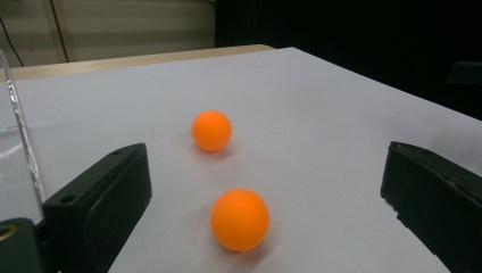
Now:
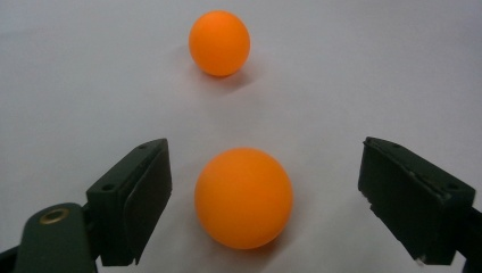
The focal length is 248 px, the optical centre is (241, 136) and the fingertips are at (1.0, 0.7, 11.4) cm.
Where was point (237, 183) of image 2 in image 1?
[237, 205]
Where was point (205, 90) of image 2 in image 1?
[200, 160]
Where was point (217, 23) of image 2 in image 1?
[211, 116]
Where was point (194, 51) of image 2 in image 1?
[194, 134]
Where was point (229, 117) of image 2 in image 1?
[220, 177]
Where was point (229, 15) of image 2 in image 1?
[219, 113]
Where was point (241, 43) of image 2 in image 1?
[226, 129]
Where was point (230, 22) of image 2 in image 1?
[219, 116]
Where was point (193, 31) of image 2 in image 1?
[195, 121]
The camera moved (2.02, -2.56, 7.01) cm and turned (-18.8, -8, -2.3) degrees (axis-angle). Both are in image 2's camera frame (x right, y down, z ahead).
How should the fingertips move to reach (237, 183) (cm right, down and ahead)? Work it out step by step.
Match in image 1: (237, 205)
Lens distortion: small
With the camera's turn undone = (237, 205) rotated by (18.8, 8, 2.3) degrees = (271, 122)
Parallax in y = 122 − 183 = -61 px
Pixels from centre = 122 − 136 = -14 px
Depth = (focal length × move down − pixels from centre × move ahead) ÷ parallax = (248 × (-2.56) − (-14) × 7.01) ÷ (-61) = (-634.88 − (-98.14)) ÷ (-61) = -536.74 ÷ (-61) = 8.8 cm
Right of the camera = (x − centre x) × depth ÷ focal length = (237 − 241) × 8.8 ÷ 248 = -0.1 cm
Down from the camera = (y − centre y) × depth ÷ focal length = (183 − 136) × 8.8 ÷ 248 = 1.7 cm
From the fingertips = (right, down, depth) − fingertips = (-0.1, 1.7, 8.8) − (1.0, 0.7, 11.4) = (-1.1, 1.0, -2.6) cm
Would the fingertips close on that exact spot? maybe
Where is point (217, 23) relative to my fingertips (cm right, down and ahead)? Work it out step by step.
Match in image 1: (211, 116)
Lens distortion: small
With the camera's turn undone = (211, 116) rotated by (18.8, 8, 2.3) degrees = (248, 28)
Parallax in x = 248 − 217 = 31 px
Pixels from centre = 248 − 241 = 7 px
Depth = (focal length × move right − pixels from centre × move ahead) ÷ parallax = (248 × 2.02 − 7 × 7.01) ÷ 31 = (500.96 − 49.07) ÷ 31 = 451.89 ÷ 31 = 14.6 cm
Right of the camera = (x − centre x) × depth ÷ focal length = (217 − 241) × 14.6 ÷ 248 = -1.4 cm
Down from the camera = (y − centre y) × depth ÷ focal length = (23 − 136) × 14.6 ÷ 248 = -6.7 cm
From the fingertips = (right, down, depth) − fingertips = (-1.4, -6.7, 14.6) − (1.0, 0.7, 11.4) = (-2.4, -7.4, 3.2) cm
Would the fingertips close on that exact spot? no
